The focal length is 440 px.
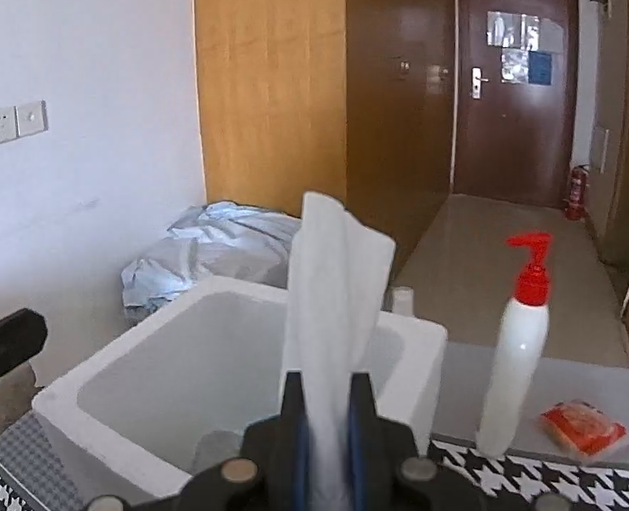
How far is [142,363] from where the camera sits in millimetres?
246

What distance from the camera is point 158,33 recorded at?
4.186 feet

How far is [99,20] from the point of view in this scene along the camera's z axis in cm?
105.3

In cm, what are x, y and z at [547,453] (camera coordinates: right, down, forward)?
(21.1, 17.9, 32.9)

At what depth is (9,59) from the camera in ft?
2.723

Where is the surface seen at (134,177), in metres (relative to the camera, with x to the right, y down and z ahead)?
(-0.587, -0.256, 1.332)

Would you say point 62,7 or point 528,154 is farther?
point 528,154

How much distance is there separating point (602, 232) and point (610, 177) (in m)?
0.369

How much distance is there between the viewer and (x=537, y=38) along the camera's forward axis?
2.915 m

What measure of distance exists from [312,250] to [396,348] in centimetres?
14.6

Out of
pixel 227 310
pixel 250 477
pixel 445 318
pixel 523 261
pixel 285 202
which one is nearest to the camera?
pixel 250 477

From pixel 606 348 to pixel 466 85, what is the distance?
99.21 inches

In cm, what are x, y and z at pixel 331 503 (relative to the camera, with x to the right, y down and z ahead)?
(0.4, 5.9, 9.3)

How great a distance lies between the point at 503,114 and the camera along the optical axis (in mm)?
3291

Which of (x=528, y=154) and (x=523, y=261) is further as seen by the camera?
(x=528, y=154)

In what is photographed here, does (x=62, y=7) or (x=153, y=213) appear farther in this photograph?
(x=153, y=213)

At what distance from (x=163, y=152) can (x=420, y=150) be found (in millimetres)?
1499

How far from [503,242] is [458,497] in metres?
2.922

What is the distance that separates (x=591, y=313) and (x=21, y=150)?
95.06 inches

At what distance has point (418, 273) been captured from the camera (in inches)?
92.77

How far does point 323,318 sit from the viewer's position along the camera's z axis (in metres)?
0.112

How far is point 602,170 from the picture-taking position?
2.565 m

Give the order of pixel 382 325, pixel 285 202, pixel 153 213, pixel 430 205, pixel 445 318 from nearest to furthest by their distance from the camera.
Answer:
pixel 382 325 → pixel 153 213 → pixel 285 202 → pixel 445 318 → pixel 430 205
